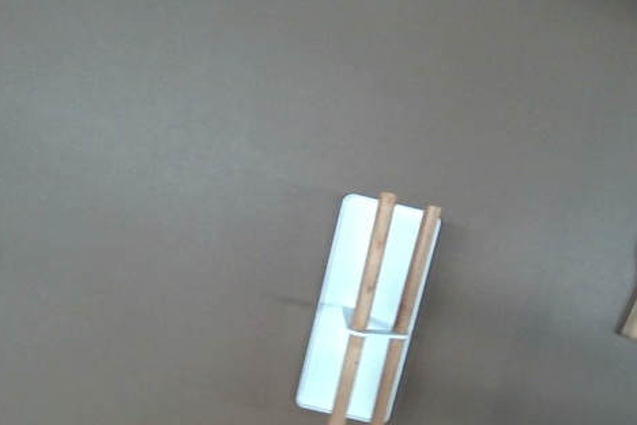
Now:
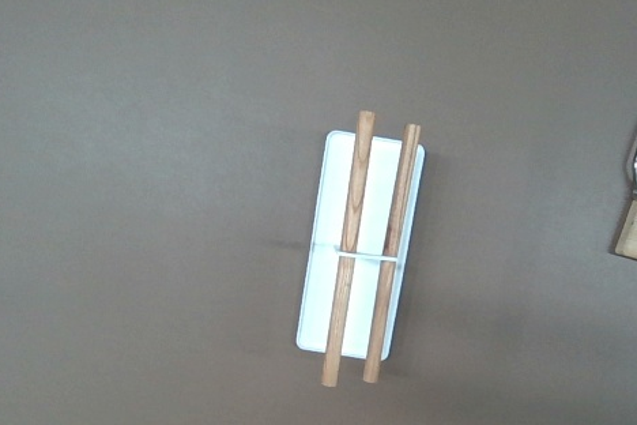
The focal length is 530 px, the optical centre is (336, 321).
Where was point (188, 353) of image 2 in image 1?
[186, 402]
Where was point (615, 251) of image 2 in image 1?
[622, 332]
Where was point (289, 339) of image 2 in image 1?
[289, 396]
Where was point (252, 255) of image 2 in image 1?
[258, 309]
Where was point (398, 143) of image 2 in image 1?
[415, 214]
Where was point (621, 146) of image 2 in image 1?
[636, 230]
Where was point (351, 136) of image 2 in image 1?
[369, 204]
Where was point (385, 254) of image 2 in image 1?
[395, 331]
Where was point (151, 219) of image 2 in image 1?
[159, 266]
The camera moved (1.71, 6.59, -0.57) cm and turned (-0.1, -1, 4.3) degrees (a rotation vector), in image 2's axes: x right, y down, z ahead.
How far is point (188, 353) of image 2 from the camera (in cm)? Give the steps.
Match in image 1: (186, 402)
Lens distortion: small
Corrected for the turn = (186, 402) rotated by (0.1, 1, -4.3) degrees = (202, 411)
Disparity in y = 411 − 353 = 58 px
Pixels from centre = 411 − 321 = 90 px
Depth = (focal length × move down − pixels from centre × move ahead) ÷ disparity = (530 × 6.59 − 90 × (-0.57)) ÷ 58 = (3492.7 − (-51.3)) ÷ 58 = 3544 ÷ 58 = 61.1 cm
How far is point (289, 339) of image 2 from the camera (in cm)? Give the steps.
Match in image 1: (289, 396)
Lens distortion: small
Corrected for the turn = (289, 396) rotated by (0.1, 1, -4.3) degrees = (304, 398)
Disparity in y = 398 − 339 = 59 px
Pixels from centre = 398 − 321 = 77 px
Depth = (focal length × move down − pixels from centre × move ahead) ÷ disparity = (530 × 6.59 − 77 × (-0.57)) ÷ 59 = (3492.7 − (-43.89)) ÷ 59 = 3536.59 ÷ 59 = 59.9 cm
